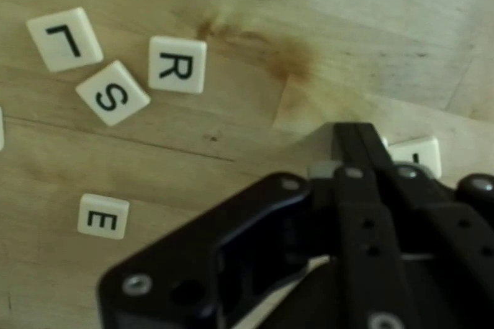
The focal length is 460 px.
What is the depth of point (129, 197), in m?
0.185
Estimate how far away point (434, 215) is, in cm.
10.0
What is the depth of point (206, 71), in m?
0.160
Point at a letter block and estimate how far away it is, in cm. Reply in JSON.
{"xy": [112, 94], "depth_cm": 15.8}
